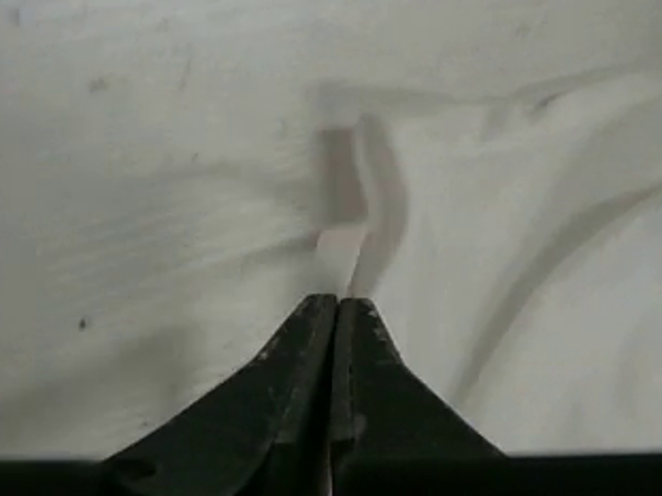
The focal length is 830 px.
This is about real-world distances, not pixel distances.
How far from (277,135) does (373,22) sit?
0.112 ft

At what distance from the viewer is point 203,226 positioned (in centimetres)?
17.5

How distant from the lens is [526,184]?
20.6 cm

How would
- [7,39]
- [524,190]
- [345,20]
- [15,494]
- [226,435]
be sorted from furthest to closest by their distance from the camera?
[524,190], [345,20], [7,39], [226,435], [15,494]

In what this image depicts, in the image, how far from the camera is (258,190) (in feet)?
0.587

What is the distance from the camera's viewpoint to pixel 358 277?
190mm

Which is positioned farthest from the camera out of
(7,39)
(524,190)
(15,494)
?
(524,190)

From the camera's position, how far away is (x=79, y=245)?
0.165 meters

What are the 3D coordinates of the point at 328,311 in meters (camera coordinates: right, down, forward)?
(0.000, 0.010, 0.136)

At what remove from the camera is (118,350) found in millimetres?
171

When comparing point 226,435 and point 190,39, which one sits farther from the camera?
point 190,39

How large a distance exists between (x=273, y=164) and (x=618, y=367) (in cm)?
12.2

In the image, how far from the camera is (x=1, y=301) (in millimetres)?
161

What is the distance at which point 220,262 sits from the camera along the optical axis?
6.99 inches

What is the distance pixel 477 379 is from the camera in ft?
0.704

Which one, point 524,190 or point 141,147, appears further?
point 524,190

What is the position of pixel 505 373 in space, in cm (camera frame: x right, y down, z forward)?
(4.6, 3.3, 21.9)

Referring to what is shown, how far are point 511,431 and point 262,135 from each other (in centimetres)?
10.6

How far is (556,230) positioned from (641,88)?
4.7cm

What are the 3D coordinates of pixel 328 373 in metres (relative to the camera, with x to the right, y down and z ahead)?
(0.000, 0.016, 0.110)

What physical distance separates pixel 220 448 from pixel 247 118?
0.105m
